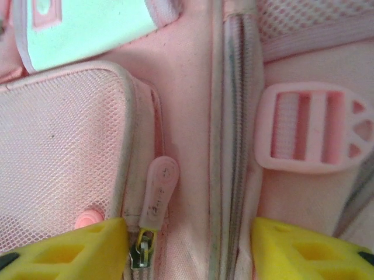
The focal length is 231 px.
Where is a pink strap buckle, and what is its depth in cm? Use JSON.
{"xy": [309, 134], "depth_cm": 8.4}
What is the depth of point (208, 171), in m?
0.093
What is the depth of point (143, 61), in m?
0.112
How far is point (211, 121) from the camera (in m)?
0.092
